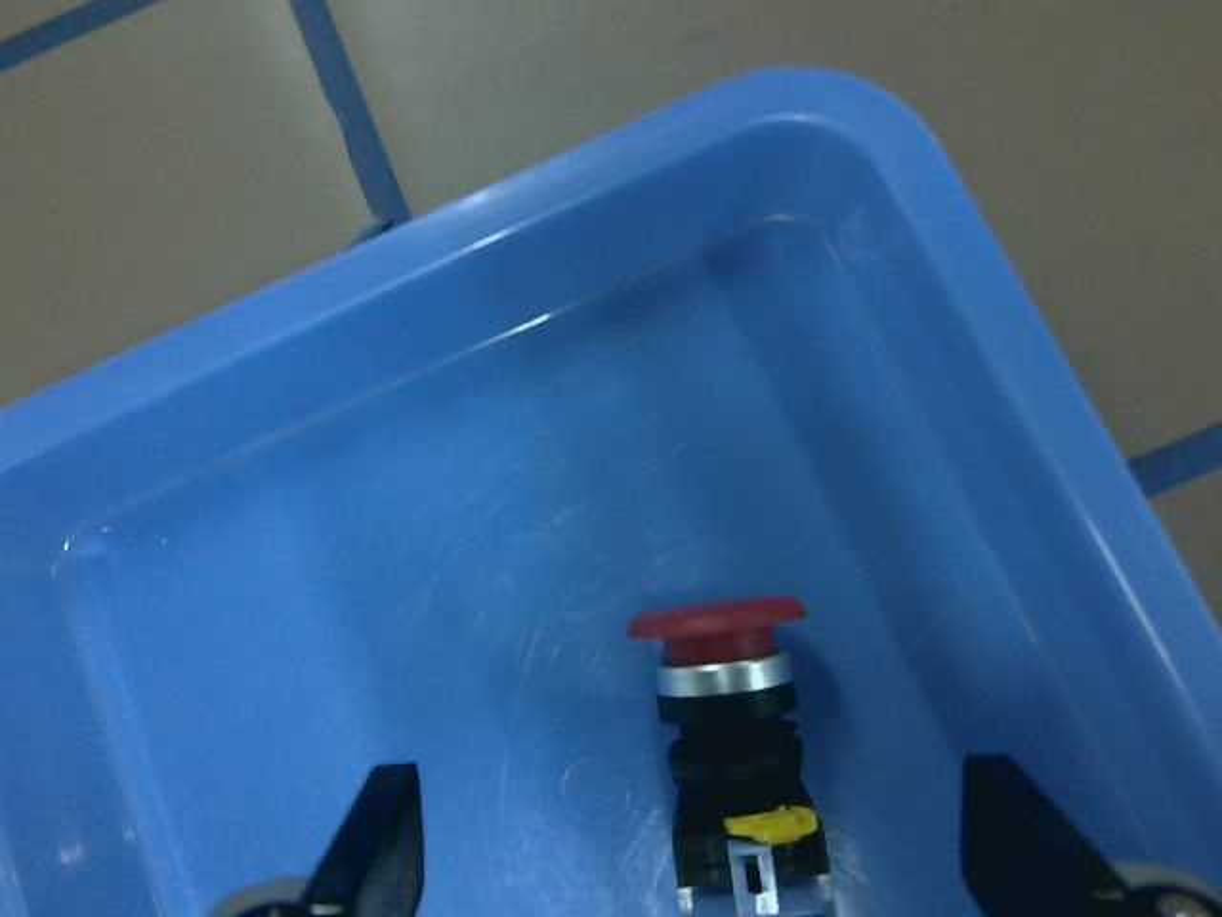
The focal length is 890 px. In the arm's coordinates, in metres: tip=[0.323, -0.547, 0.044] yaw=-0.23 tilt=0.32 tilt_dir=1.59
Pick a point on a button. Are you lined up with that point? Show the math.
Button: at (726, 713)
Where the gripper would land: (686, 764)
Offset right in the image ≈ 0.009 m
Offset up in the image ≈ 0.010 m
Image right, in the arm's axes = (cos(yaw), sin(yaw)) = (cos(-0.23), sin(-0.23)) = (0.974, -0.228)
Image up, in the arm's axes = (-sin(yaw), cos(yaw)) = (0.228, 0.974)
Move = offset right × image right + offset up × image up = 0.009 × (0.974, -0.228) + 0.010 × (0.228, 0.974) = (0.011, 0.008) m
Target = tip + move = (0.323, -0.547) + (0.011, 0.008) = (0.334, -0.539) m
Length of the move = √(0.011² + 0.008²) = 0.014 m
Lined up (within 0.02 m)? 0.014 < 0.02, so yes
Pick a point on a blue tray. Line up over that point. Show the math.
Blue tray: at (478, 251)
Where the gripper would land: (686, 764)
Offset right in the image ≈ -0.044 m
Offset up in the image ≈ 0.113 m
Image right, in the arm's axes = (cos(yaw), sin(yaw)) = (cos(-0.23), sin(-0.23)) = (0.974, -0.228)
Image up, in the arm's axes = (-sin(yaw), cos(yaw)) = (0.228, 0.974)
Move = offset right × image right + offset up × image up = -0.044 × (0.974, -0.228) + 0.113 × (0.228, 0.974) = (-0.017, 0.120) m
Target = tip + move = (0.323, -0.547) + (-0.017, 0.120) = (0.306, -0.427) m
Length of the move = √((-0.017)² + 0.120²) = 0.121 m
Lined up already (within 0.02 m)? 0.121 ≥ 0.02, so no
